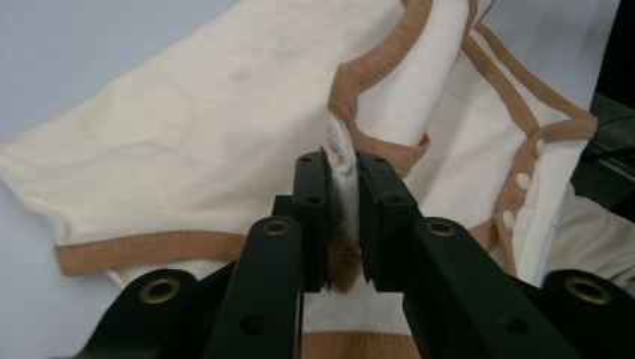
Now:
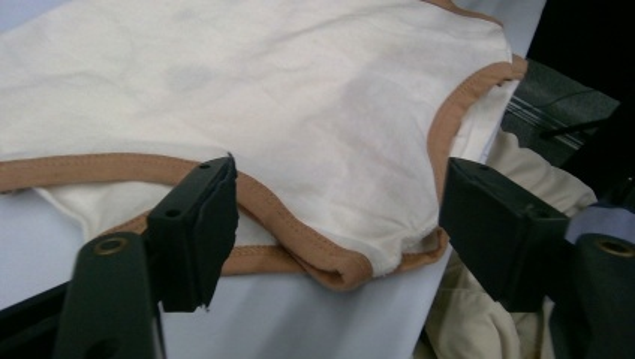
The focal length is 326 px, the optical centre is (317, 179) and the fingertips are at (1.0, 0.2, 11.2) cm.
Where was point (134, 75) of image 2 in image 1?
[194, 143]
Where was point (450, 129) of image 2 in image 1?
[515, 199]
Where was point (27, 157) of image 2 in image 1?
[100, 239]
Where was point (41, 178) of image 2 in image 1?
[112, 261]
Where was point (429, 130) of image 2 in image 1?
[494, 206]
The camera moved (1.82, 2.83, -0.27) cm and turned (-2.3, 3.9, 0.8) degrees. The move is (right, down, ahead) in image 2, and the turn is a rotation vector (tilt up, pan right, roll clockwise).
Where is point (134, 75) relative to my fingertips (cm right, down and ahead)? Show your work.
In image 1: (194, 143)
Lens distortion: small
Corrected for the turn = (194, 143) rotated by (2.3, -3.9, -0.8) degrees = (167, 130)
Parallax in y = 130 - 75 = 55 px
Pixels from centre = 130 - 179 = -49 px
Depth = (focal length * move down - pixels from centre * move ahead) / parallax = (326 * 2.83 - (-49) * (-0.27)) / 55 = (922.58 - 13.23) / 55 = 909.35 / 55 = 16.5 cm
Right of the camera = (x - centre x) * depth / focal length = (134 - 317) * 16.5 / 326 = -9.3 cm
Down from the camera = (y - centre y) * depth / focal length = (75 - 179) * 16.5 / 326 = -5.3 cm
From the fingertips = (right, down, depth) - fingertips = (-9.3, -5.3, 16.5) - (1.0, 0.2, 11.2) = (-10.3, -5.5, 5.3) cm
Would the fingertips close on that exact spot? no
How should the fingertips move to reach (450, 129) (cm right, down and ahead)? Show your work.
In image 1: (515, 199)
Lens distortion: small
Corrected for the turn = (515, 199) rotated by (2.3, -3.9, -0.8) degrees = (486, 183)
Parallax in y = 183 - 129 = 54 px
Pixels from centre = 183 - 179 = 4 px
Depth = (focal length * move down - pixels from centre * move ahead) / parallax = (326 * 2.83 - 4 * (-0.27)) / 54 = (922.58 - (-1.08)) / 54 = 923.66 / 54 = 17.1 cm
Right of the camera = (x - centre x) * depth / focal length = (450 - 317) * 17.1 / 326 = 7.0 cm
Down from the camera = (y - centre y) * depth / focal length = (129 - 179) * 17.1 / 326 = -2.6 cm
From the fingertips = (right, down, depth) - fingertips = (7.0, -2.6, 17.1) - (1.0, 0.2, 11.2) = (6.0, -2.8, 5.9) cm
Would the fingertips close on that exact spot? no
